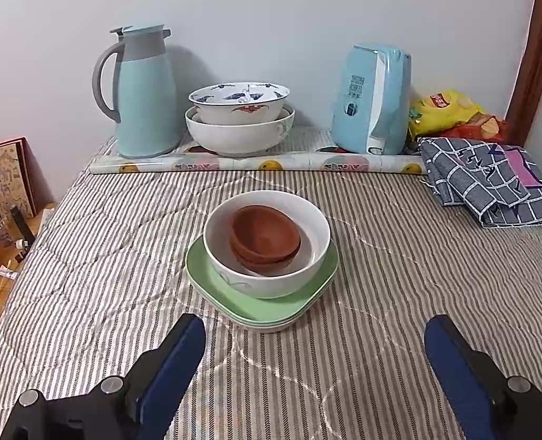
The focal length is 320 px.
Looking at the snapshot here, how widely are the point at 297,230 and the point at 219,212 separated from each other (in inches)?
3.28

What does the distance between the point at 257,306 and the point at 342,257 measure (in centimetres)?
13.0

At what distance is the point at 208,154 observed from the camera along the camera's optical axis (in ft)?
1.837

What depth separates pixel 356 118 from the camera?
54.1cm

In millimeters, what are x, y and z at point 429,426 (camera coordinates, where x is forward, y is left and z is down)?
(222, -136, 187)

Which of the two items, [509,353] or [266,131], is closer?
[509,353]

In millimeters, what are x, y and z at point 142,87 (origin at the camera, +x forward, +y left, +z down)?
(496, 227, -228)

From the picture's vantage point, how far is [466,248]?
40.0 cm

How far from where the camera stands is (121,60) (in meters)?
0.472

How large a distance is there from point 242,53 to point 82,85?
0.373 m

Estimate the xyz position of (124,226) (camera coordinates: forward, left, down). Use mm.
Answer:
(432, 212, 8)

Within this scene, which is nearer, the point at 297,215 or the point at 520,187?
the point at 297,215

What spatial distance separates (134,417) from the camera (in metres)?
0.067

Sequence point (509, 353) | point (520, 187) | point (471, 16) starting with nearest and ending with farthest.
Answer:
point (509, 353), point (520, 187), point (471, 16)

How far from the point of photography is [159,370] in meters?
0.083

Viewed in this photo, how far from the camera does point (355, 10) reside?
54.0 cm

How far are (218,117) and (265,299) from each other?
31.6 centimetres

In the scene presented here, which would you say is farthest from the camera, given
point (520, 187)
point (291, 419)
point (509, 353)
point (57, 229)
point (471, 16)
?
point (471, 16)

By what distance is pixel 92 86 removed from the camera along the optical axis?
1.513ft

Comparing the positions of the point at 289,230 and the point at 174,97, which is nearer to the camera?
the point at 289,230

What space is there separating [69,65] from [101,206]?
0.392 metres

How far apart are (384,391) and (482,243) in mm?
290

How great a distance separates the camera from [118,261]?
0.380 meters
